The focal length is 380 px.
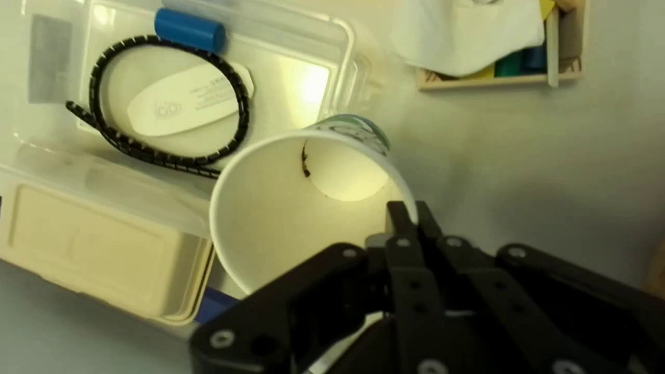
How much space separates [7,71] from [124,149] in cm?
17.8

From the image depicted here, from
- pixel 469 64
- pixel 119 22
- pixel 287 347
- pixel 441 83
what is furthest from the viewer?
pixel 119 22

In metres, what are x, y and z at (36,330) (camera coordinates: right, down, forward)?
(-0.351, 0.167, 0.448)

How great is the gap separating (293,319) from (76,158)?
42.4 centimetres

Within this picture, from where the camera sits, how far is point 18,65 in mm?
442

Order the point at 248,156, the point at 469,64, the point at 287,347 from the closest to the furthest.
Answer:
the point at 287,347 < the point at 248,156 < the point at 469,64

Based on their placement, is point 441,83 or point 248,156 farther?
point 441,83

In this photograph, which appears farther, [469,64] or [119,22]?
[119,22]

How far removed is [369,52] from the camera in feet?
1.277

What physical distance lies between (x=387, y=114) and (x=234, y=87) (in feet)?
0.531

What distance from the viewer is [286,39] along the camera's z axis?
1.305ft

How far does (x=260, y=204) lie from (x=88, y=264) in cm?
29.8

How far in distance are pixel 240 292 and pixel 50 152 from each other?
266 mm

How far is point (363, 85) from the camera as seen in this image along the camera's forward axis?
0.394 m

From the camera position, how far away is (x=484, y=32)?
0.294 m

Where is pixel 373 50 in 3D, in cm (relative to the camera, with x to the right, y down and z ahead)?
(3.9, -14.1, 38.8)

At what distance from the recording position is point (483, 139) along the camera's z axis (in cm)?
38.7

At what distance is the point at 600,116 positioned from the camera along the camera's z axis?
36.7cm

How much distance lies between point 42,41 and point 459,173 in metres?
0.446

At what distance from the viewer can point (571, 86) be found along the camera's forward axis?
1.198ft

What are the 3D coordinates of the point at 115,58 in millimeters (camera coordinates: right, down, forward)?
(-245, -145, 424)

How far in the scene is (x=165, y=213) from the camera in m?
0.386

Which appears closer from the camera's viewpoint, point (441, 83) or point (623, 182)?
point (441, 83)
